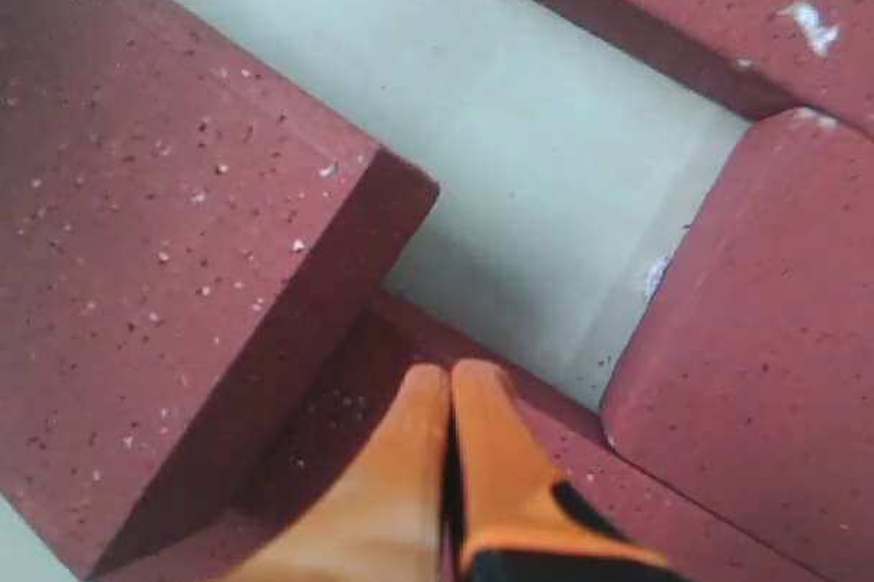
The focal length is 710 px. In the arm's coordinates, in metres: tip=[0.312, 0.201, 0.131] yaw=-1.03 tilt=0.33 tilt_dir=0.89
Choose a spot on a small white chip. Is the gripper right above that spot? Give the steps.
Small white chip: at (808, 22)
Spot straight below the gripper: (493, 297)
Offset right in the picture ≈ 0.091 m
Offset up in the picture ≈ 0.089 m
Picture right, in the arm's axes = (cos(yaw), sin(yaw)) = (cos(-1.03), sin(-1.03)) = (0.515, -0.857)
Picture up, in the arm's axes = (-sin(yaw), cos(yaw)) = (0.857, 0.515)
Move = offset right · picture right + offset up · picture up = 0.091 · (0.515, -0.857) + 0.089 · (0.857, 0.515) = (0.123, -0.032) m
Target = tip + move = (0.312, 0.201) + (0.123, -0.032) = (0.435, 0.169) m
Length of the move = √(0.123² + (-0.032)²) = 0.127 m
Lined up (within 0.02 m)? 0.127 ≥ 0.02, so no
